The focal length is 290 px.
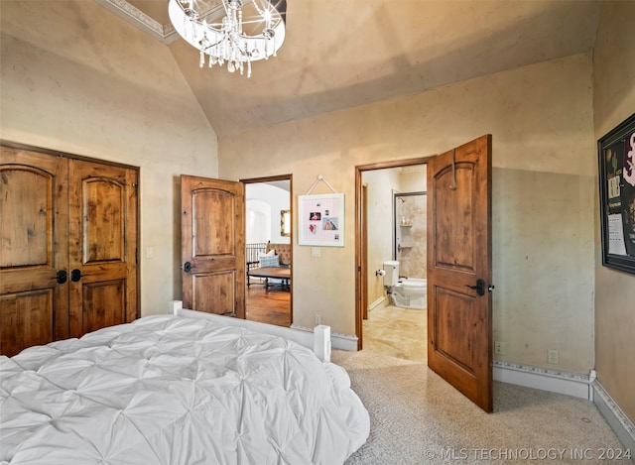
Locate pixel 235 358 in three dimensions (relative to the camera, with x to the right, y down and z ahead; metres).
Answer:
(-0.40, 0.62, 1.41)

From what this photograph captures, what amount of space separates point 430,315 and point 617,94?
2.11 meters

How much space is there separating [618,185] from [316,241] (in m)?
2.53

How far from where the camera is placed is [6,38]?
232 cm

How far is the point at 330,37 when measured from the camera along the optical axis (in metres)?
2.61

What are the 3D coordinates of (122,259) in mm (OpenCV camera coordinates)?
(-2068, 284, 3061)

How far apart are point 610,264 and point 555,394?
3.74ft

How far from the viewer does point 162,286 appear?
340 cm

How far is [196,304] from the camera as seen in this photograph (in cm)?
349

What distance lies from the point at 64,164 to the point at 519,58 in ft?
13.3

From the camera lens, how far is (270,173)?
373 cm

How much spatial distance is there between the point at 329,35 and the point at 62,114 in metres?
2.54

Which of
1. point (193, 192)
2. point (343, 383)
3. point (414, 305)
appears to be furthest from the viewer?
point (414, 305)

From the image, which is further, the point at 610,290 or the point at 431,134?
the point at 431,134

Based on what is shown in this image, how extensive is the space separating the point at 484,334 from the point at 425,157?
1649mm

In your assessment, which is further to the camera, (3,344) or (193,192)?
(193,192)

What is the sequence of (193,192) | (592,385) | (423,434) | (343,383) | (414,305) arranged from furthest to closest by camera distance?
1. (414,305)
2. (193,192)
3. (592,385)
4. (423,434)
5. (343,383)

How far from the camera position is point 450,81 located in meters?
2.66

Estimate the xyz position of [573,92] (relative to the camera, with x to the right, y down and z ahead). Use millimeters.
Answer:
(2012, -1098, 2264)

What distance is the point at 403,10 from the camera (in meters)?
2.29

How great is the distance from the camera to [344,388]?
5.11 feet

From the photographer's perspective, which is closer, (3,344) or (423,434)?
(423,434)

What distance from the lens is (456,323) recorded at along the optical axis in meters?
2.42
